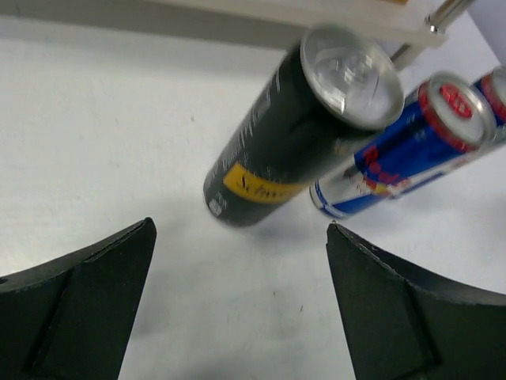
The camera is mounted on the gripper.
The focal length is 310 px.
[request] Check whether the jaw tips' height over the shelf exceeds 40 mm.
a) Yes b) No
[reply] a
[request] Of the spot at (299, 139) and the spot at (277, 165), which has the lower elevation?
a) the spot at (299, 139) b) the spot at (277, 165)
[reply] b
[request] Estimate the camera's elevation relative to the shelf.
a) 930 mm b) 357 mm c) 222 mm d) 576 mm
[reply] c
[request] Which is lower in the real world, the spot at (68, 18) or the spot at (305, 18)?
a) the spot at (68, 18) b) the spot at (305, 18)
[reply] a
